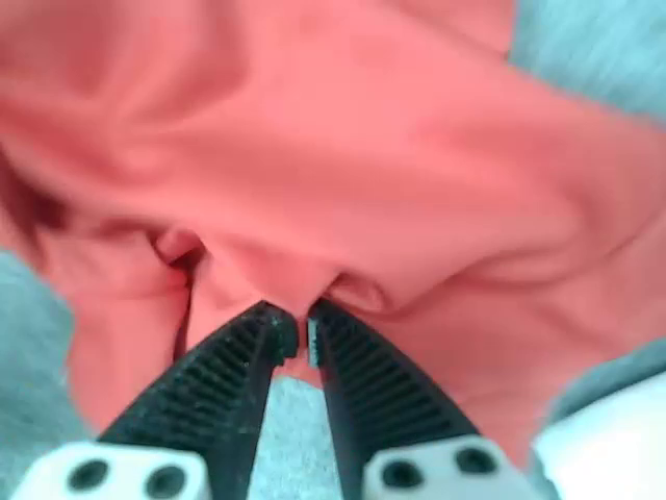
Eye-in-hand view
Quick one: depth of the point at (118,249) in inches? Answer in JSON. Answer: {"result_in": 6.5}
Not the pixel distance, the real one: how far is the point at (193,68) from the point at (118,249) in inches? Answer in JSON. Answer: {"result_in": 2.6}
Distance to the point at (416,86) exceeds distance to the point at (411,389) by how much in inches? Answer in JSON. Answer: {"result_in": 1.9}
Depth estimate for the point at (193,68), please. (in inches) Answer in JSON. Answer: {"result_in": 5.8}
